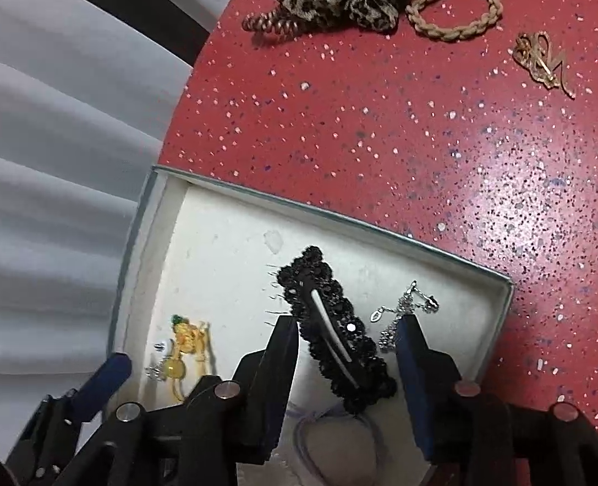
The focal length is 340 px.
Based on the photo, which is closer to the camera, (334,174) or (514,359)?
(514,359)

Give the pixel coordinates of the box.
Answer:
(497, 305)

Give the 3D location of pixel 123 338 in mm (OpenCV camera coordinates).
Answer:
(-128, 67, 214)

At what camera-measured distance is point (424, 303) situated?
0.137 metres

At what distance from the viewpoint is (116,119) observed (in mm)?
357

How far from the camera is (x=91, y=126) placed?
32.5 cm

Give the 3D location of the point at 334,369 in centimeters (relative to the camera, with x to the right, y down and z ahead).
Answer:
(1.5, 5.7, 14.6)

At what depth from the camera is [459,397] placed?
69 mm

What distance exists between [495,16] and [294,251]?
0.174m

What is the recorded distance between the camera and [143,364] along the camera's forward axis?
231mm

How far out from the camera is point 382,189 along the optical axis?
0.158 m

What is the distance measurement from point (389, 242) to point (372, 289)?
0.032 m

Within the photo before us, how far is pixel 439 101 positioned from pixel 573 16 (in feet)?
0.360

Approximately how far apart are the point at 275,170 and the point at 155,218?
8.8cm

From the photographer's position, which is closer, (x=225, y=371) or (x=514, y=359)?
(x=514, y=359)

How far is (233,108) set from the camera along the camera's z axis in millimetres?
221

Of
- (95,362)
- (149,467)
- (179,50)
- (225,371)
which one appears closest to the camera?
(149,467)

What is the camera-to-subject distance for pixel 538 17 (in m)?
0.124
